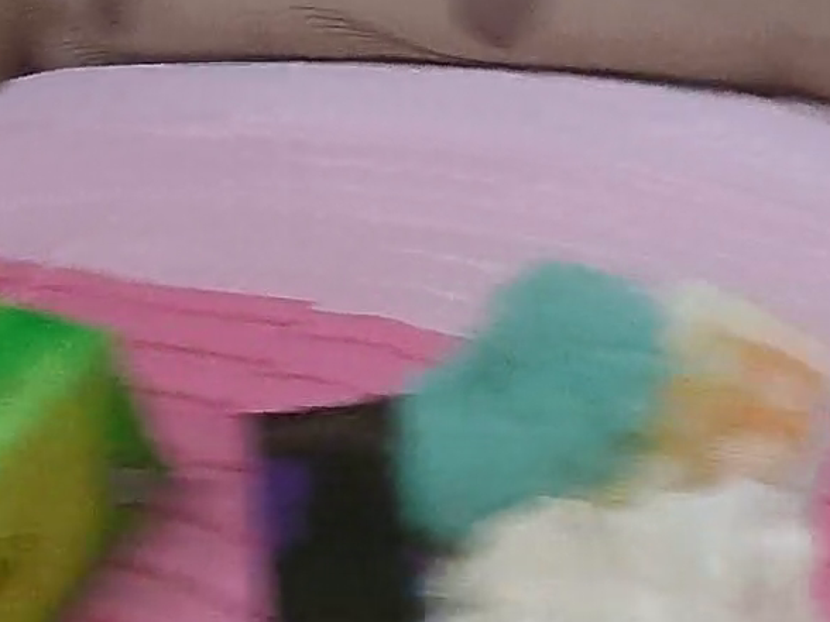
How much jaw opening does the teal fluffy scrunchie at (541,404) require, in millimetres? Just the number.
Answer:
77
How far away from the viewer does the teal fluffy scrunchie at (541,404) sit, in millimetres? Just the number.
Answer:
186
